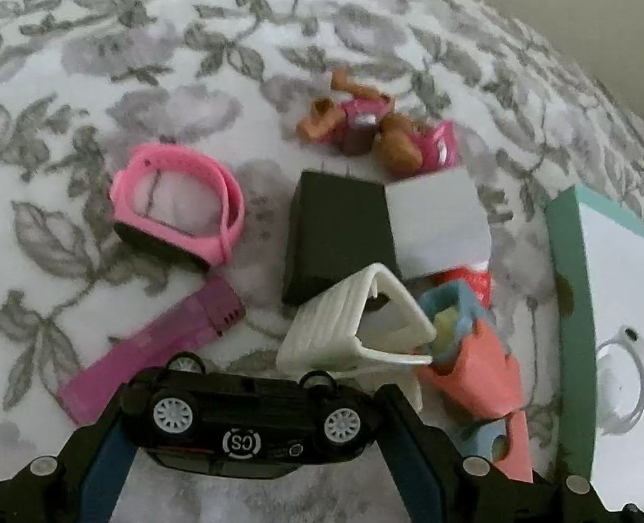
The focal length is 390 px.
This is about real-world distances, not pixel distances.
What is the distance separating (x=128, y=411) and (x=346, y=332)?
6.1 cm

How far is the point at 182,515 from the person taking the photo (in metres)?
0.12

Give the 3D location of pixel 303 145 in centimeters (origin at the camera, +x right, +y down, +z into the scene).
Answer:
(-0.8, -5.9, 19.0)

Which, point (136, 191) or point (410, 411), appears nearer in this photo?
point (410, 411)

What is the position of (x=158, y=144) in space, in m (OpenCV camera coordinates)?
(-0.071, -0.054, 0.156)

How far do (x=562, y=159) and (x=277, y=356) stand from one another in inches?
10.38

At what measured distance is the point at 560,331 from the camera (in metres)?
0.19

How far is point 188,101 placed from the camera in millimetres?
185

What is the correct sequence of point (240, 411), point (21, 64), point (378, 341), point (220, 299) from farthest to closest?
point (21, 64) → point (220, 299) → point (378, 341) → point (240, 411)

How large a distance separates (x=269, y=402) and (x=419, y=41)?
0.858 ft

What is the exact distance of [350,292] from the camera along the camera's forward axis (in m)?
0.11

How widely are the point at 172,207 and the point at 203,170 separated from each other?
2.2 centimetres

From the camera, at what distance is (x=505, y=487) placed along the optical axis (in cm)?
6.6

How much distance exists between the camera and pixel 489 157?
225mm

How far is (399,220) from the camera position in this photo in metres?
0.16

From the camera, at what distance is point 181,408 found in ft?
0.27

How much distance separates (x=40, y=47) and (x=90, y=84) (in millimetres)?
73

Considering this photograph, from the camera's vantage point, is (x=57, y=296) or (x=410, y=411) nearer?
(x=410, y=411)

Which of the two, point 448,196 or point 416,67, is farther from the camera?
point 416,67

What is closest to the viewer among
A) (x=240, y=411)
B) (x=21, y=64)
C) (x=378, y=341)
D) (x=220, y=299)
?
(x=240, y=411)

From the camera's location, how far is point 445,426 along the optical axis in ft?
0.51

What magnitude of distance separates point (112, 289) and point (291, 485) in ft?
0.35

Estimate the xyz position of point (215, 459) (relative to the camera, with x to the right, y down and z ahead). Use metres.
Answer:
(-0.026, 0.050, 0.086)
